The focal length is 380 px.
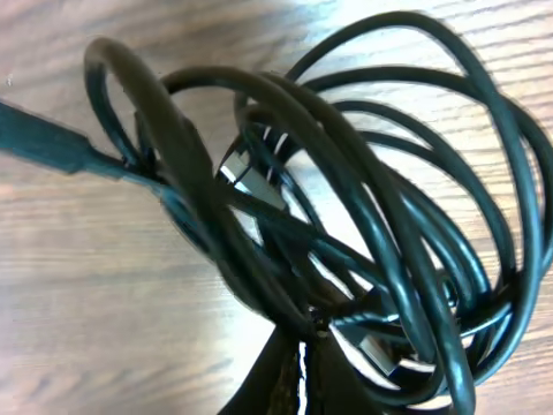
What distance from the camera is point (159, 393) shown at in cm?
31.0

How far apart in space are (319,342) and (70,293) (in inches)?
9.28

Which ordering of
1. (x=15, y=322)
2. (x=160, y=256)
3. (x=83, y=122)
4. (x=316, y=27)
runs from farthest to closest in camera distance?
1. (x=15, y=322)
2. (x=160, y=256)
3. (x=83, y=122)
4. (x=316, y=27)

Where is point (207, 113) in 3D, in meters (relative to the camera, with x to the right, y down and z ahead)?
(-0.036, -0.051, 0.206)

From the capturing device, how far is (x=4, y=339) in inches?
11.06

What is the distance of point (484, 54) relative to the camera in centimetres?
18.9

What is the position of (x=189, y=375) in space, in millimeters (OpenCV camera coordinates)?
(-68, 132, 301)

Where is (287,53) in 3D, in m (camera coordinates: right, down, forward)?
(0.006, -0.079, 0.191)

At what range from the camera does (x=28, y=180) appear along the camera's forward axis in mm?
224

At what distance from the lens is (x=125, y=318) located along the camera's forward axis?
273 millimetres

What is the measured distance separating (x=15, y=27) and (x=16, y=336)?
0.681 ft

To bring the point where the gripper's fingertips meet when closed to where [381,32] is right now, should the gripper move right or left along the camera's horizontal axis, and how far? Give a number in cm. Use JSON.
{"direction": "right", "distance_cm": 4.6}

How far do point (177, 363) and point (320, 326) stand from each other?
9.48 inches

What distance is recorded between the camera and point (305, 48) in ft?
0.62

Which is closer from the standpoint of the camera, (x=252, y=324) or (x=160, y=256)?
(x=160, y=256)

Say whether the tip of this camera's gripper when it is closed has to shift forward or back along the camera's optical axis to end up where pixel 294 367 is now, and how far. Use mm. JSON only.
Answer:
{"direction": "back", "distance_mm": 22}

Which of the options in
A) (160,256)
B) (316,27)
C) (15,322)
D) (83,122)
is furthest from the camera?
(15,322)

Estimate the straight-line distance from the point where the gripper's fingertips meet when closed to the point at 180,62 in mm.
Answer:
156

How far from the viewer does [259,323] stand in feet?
0.91

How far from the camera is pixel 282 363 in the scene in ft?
0.23

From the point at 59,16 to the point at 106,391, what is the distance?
26.9 centimetres

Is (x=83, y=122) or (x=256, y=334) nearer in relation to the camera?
(x=83, y=122)

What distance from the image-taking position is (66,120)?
0.683 feet

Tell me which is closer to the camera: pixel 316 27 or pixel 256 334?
pixel 316 27

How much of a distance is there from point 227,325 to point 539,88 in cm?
25.2

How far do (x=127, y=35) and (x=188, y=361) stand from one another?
228 millimetres

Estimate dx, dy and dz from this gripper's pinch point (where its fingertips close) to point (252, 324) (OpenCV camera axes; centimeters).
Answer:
(-2.4, 5.2, 18.2)
